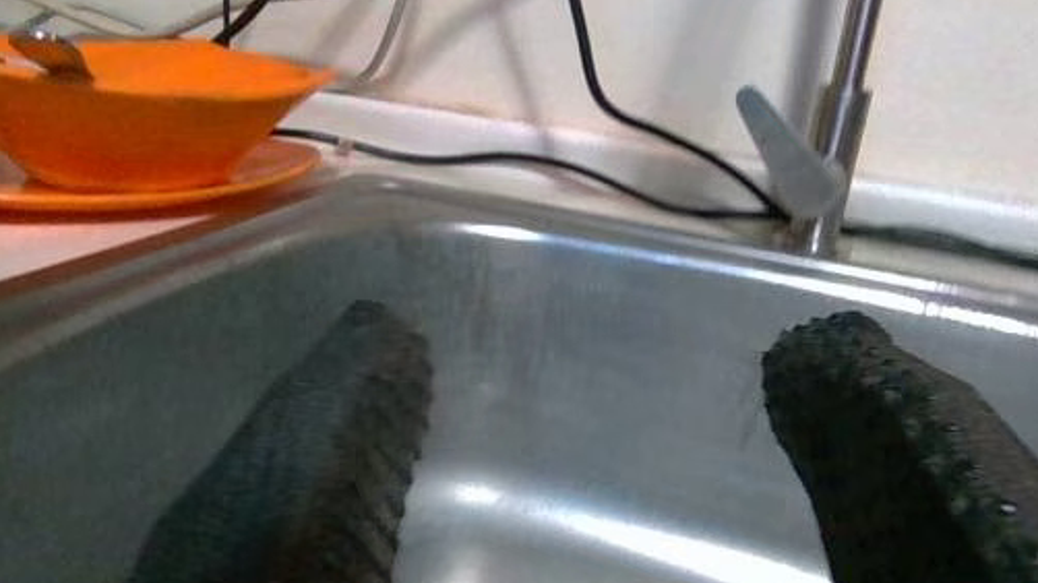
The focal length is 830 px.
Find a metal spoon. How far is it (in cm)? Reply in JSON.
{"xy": [42, 46], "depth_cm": 29.7}
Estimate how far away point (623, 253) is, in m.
0.427
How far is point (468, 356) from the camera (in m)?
0.444
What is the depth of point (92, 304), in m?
0.280
